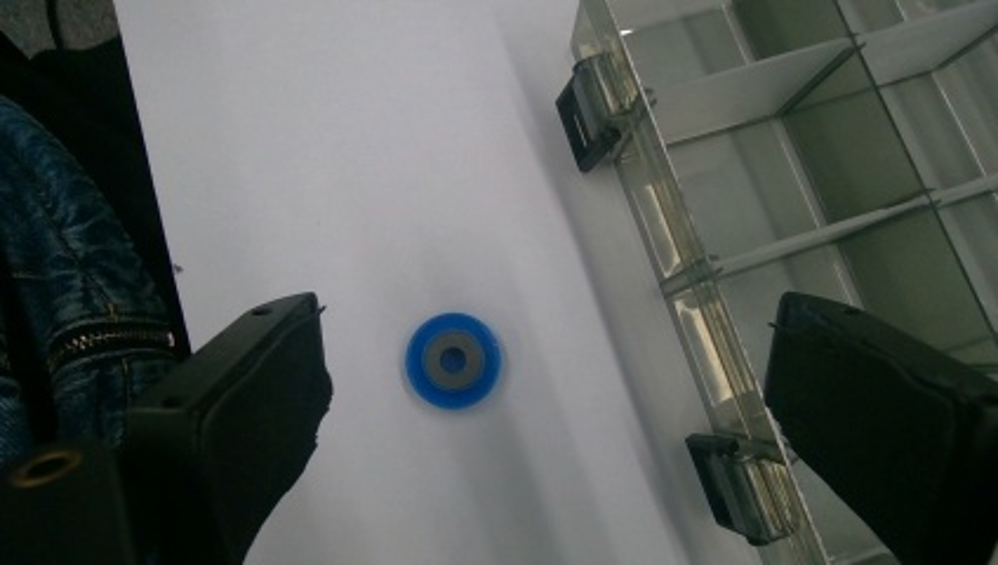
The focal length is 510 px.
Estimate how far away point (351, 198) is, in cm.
17.2
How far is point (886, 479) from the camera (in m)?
0.067
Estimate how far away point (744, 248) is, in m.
0.173
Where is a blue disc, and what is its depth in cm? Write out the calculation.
Location: (453, 356)
Edge pixels: (420, 394), (486, 327)
Apparent span = sqrt((486 - 420)^2 + (394 - 327)^2) = 94 px
Actual span: about 2.9 cm
Distance = focal length * actual span / apparent span = 510 * 2.9 / 94 = 15.7 cm
